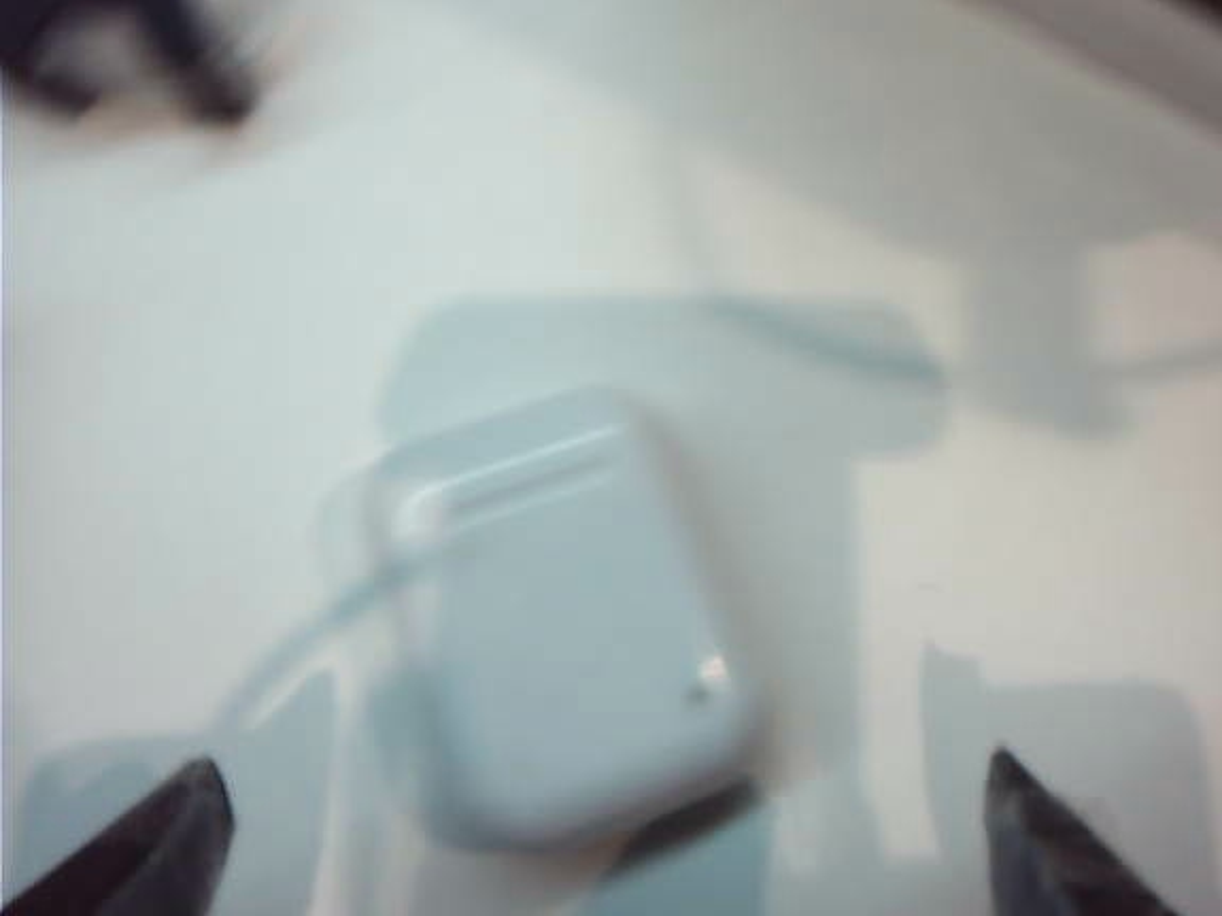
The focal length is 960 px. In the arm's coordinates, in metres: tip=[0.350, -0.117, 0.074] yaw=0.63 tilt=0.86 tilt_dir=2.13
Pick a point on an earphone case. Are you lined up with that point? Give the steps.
Earphone case: at (562, 630)
Spot straight below the gripper: (603, 786)
Error right in the picture ≈ -0.007 m
Error up in the picture ≈ 0.020 m
Picture right, in the arm's axes = (cos(yaw), sin(yaw)) = (cos(0.63), sin(0.63)) = (0.808, 0.589)
Picture up, in the arm's axes = (-sin(yaw), cos(yaw)) = (-0.589, 0.808)
Move = error right × picture right + error up × picture up = -0.007 × (0.808, 0.589) + 0.020 × (-0.589, 0.808) = (-0.017, 0.012) m
New position = tip + move = (0.350, -0.117) + (-0.017, 0.012) = (0.333, -0.105) m
Length of the move = √((-0.017)² + 0.012²) = 0.021 m
Lined up (within 0.02 m)? 0.021 ≥ 0.02, so no
